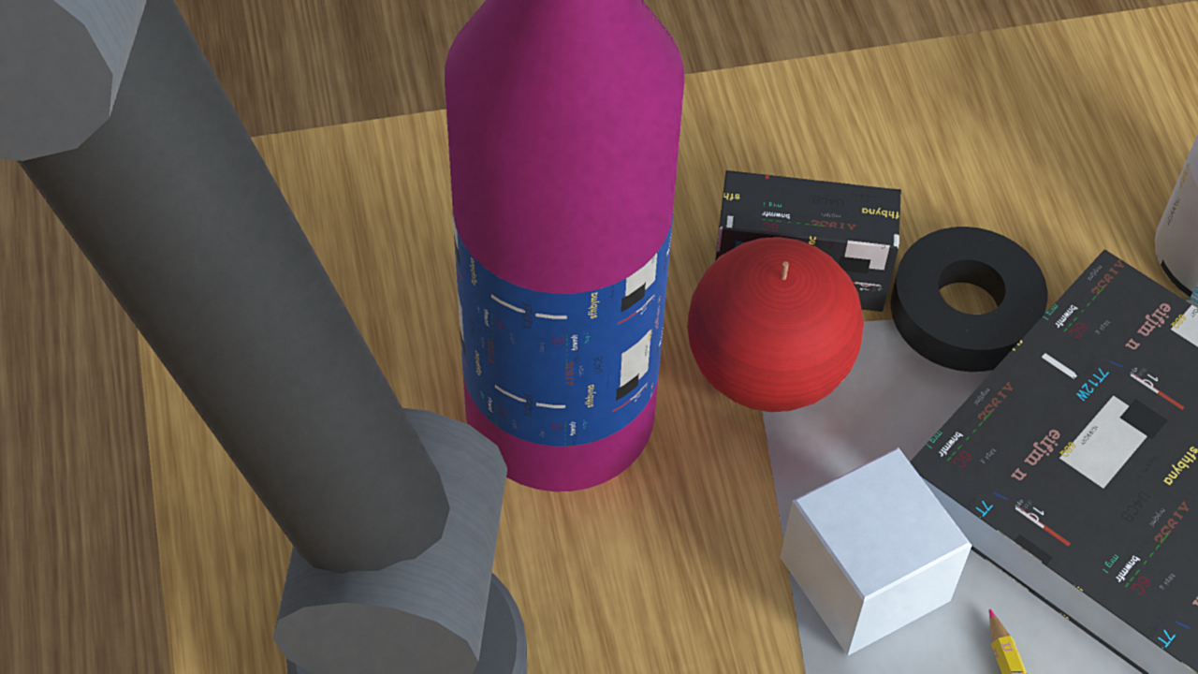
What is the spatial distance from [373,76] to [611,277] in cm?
136.0

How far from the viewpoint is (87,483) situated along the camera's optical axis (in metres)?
1.789

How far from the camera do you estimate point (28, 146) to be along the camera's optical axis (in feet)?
1.598

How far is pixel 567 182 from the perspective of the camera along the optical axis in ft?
2.299

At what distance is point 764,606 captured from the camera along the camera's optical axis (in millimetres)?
857

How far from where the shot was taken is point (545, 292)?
2.486 ft

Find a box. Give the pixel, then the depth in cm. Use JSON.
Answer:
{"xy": [819, 223], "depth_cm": 90.9}

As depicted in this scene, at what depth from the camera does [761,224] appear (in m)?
0.908

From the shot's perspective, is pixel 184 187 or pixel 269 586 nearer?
pixel 184 187

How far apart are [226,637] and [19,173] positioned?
4.122ft

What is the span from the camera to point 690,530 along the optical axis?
0.877m

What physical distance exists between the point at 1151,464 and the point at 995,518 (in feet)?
0.255

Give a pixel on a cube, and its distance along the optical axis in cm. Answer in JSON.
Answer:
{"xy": [873, 550], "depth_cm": 81.1}

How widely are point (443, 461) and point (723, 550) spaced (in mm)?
194

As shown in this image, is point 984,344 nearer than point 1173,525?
No

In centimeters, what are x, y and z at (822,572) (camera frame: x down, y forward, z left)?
(9.9, 82.8, -9.4)

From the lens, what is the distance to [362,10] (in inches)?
83.57

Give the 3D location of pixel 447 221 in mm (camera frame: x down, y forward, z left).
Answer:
(-57, 970, 75)

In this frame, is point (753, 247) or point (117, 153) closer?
point (117, 153)
